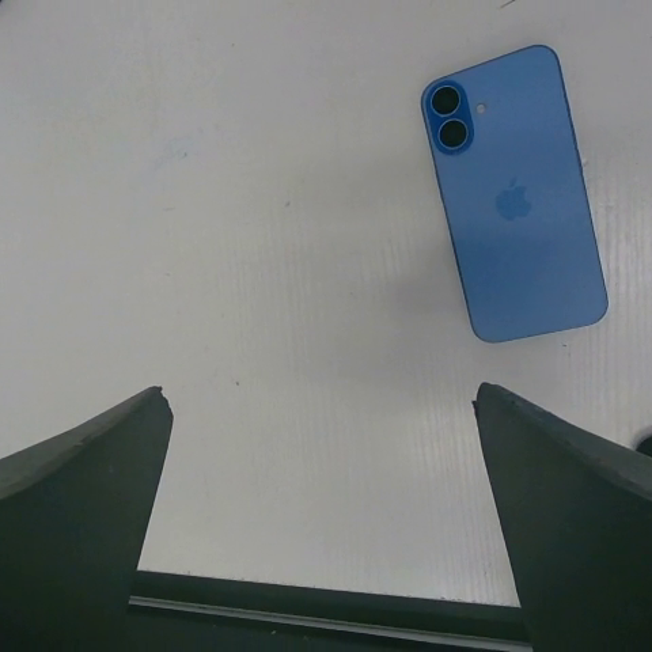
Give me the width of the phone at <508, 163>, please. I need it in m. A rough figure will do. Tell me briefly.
Somewhere near 0.07m.
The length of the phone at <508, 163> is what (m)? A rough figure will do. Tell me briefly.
About 0.15m.
